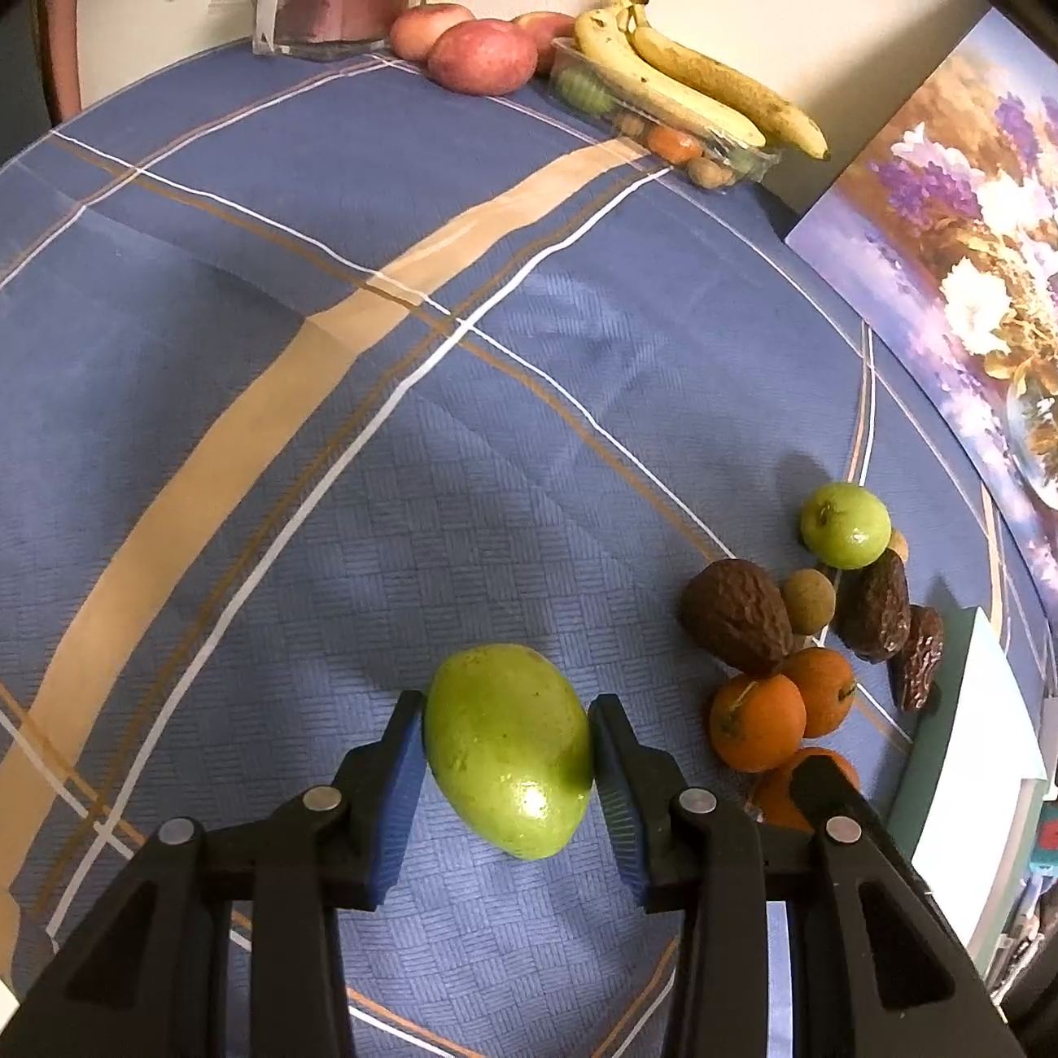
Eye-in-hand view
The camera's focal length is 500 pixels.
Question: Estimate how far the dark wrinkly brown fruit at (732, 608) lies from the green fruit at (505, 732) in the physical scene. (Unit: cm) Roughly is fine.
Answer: 9

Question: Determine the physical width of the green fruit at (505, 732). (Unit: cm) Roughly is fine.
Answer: 4

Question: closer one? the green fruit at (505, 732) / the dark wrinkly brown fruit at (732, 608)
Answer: green fruit

